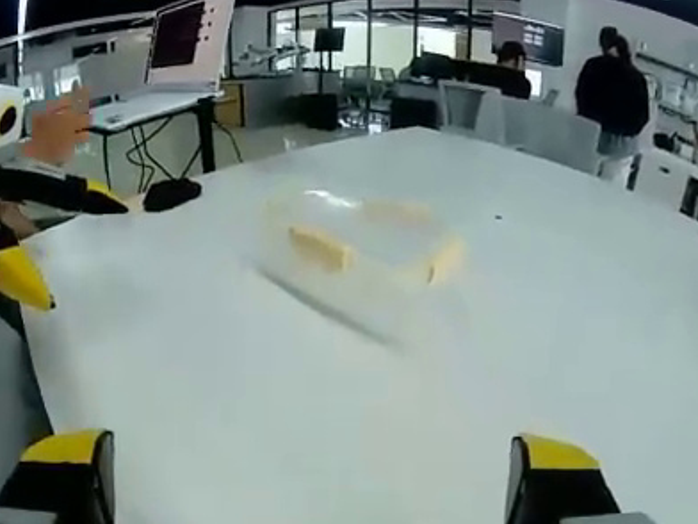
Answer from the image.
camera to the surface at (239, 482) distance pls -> Around 18.7 centimetres
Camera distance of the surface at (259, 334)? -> Around 30.3 centimetres
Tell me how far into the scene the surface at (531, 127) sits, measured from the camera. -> Around 109.1 centimetres
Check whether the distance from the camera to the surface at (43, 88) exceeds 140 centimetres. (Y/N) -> Y
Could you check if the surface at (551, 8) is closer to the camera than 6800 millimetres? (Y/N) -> Y
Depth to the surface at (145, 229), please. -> Around 46.2 centimetres
